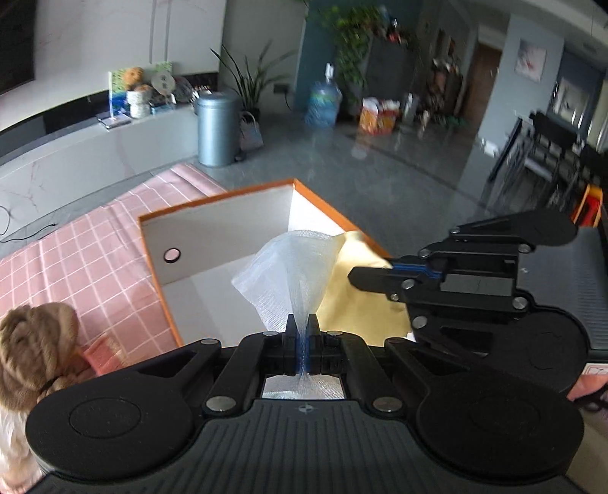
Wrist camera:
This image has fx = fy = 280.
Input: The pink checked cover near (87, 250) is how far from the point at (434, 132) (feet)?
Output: 12.4
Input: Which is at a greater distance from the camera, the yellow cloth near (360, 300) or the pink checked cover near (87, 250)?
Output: pink checked cover
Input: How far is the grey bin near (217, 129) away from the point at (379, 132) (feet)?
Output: 5.6
